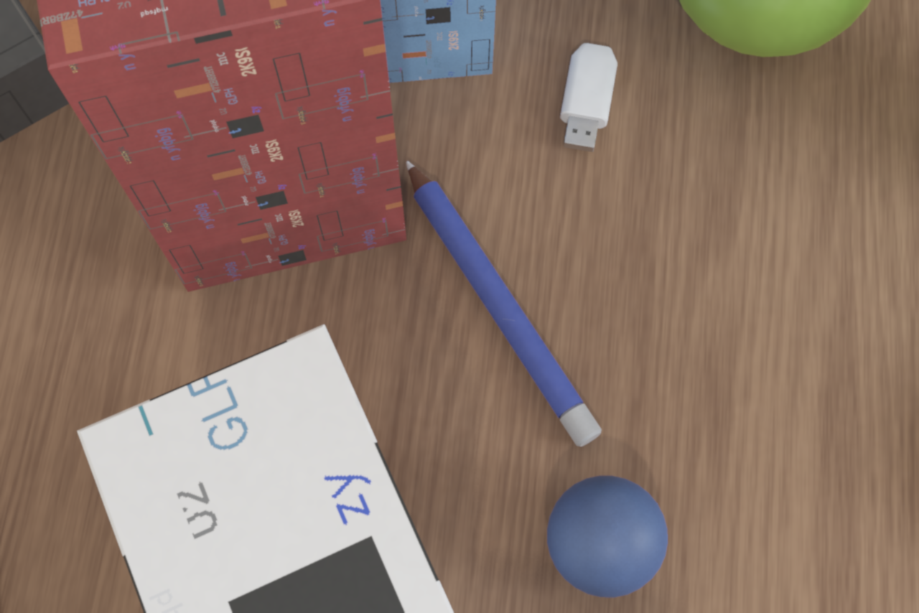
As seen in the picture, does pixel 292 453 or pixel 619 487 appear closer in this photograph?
pixel 292 453

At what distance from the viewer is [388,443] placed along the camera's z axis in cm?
44.0

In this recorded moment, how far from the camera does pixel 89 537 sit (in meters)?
0.429

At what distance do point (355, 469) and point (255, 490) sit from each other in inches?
0.93

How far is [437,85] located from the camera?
48.9cm

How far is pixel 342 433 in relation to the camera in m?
0.287

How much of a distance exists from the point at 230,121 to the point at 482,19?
0.453ft

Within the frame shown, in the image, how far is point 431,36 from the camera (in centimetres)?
45.9

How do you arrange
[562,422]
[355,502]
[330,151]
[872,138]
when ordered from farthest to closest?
[872,138], [562,422], [330,151], [355,502]

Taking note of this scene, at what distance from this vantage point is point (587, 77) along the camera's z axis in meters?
0.480

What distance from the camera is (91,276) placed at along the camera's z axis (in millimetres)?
462

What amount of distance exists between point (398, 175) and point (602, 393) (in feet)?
0.371

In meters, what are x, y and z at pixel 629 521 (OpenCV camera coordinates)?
(0.055, 0.070, 0.391)

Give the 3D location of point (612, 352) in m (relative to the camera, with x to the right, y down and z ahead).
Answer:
(0.058, 0.017, 0.452)

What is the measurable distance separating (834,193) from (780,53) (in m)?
0.059

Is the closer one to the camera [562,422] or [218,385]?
[218,385]

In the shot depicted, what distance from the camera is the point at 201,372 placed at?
0.449 m
